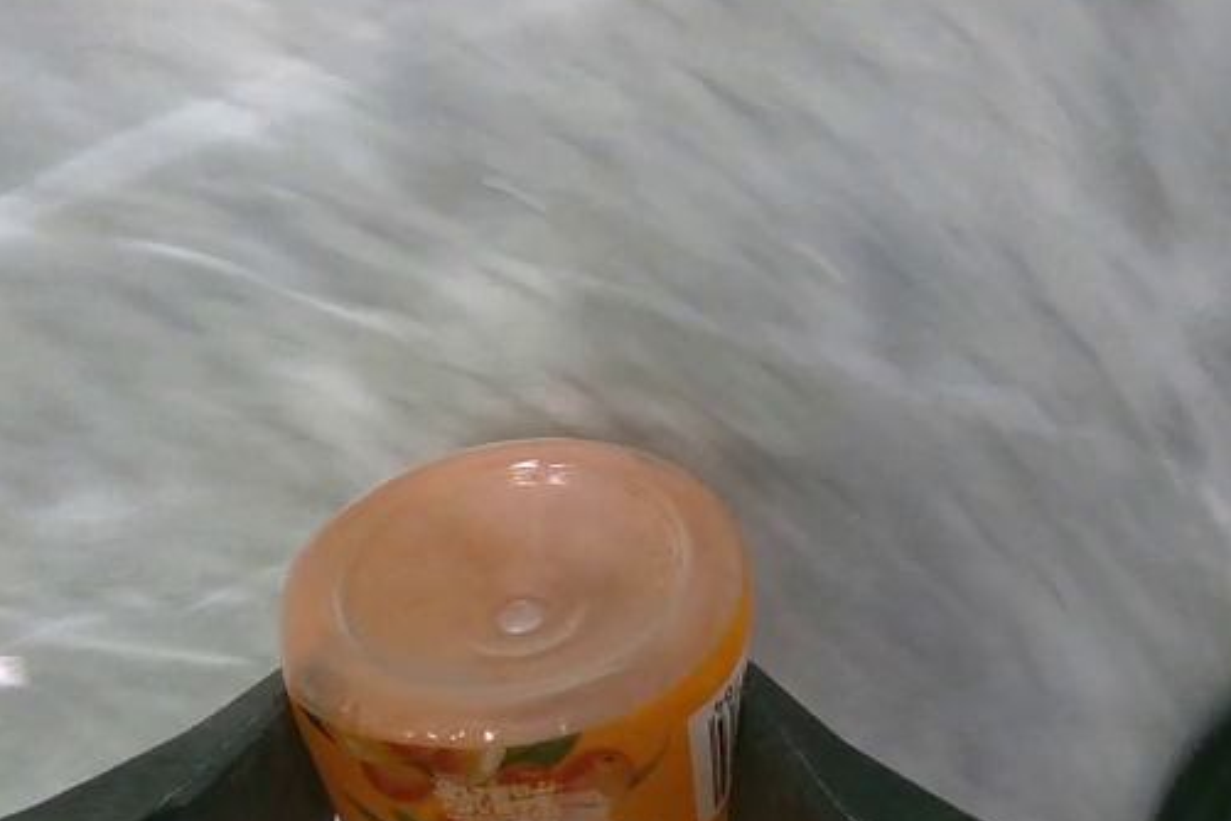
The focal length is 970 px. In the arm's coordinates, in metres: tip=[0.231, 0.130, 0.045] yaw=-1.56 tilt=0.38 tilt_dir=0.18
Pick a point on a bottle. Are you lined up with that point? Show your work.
Bottle: at (522, 620)
Going straight down, the gripper lands at: (529, 672)
Error right in the image ≈ 0.001 m
Error up in the image ≈ 0.021 m
Image right, in the arm's axes = (cos(yaw), sin(yaw)) = (cos(-1.56), sin(-1.56)) = (0.011, -1.000)
Image up, in the arm's axes = (-sin(yaw), cos(yaw)) = (1.000, 0.011)
Move = error right × image right + error up × image up = 0.001 × (0.011, -1.000) + 0.021 × (1.000, 0.011) = (0.021, -0.001) m
New position = tip + move = (0.231, 0.130) + (0.021, -0.001) = (0.252, 0.129) m
Length of the move = √(0.021² + (-0.001)²) = 0.021 m
Lined up (within 0.02 m)? 0.021 ≥ 0.02, so no
